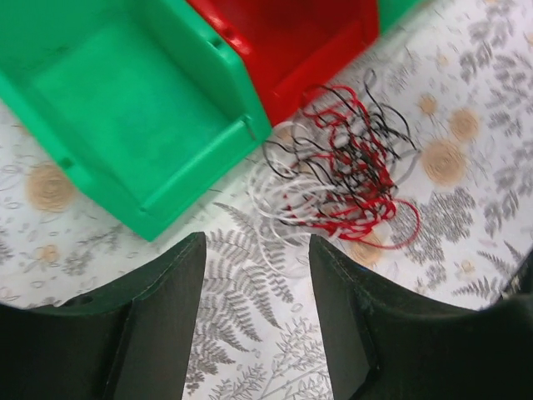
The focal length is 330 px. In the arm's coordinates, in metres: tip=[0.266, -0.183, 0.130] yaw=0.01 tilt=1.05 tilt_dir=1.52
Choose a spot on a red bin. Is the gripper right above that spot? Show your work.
Red bin: pixel (293, 43)
Going straight down, the gripper lands at: (243, 249)
Offset right in the image: about 0.042 m
Offset up in the image: about 0.178 m
Image right, in the arm's axes = (cos(yaw), sin(yaw)) = (cos(0.01), sin(0.01)) = (1.000, 0.010)
Image up, in the arm's axes = (-sin(yaw), cos(yaw)) = (-0.010, 1.000)
Move = offset right * image right + offset up * image up = 0.042 * (1.000, 0.010) + 0.178 * (-0.010, 1.000) = (0.040, 0.178) m
Goal = tip + move = (0.266, -0.183) + (0.040, 0.178) = (0.306, -0.005) m
Length of the move = sqrt(0.040^2 + 0.178^2) = 0.182 m
Lined up (within 0.02 m)? 0.182 >= 0.02, so no
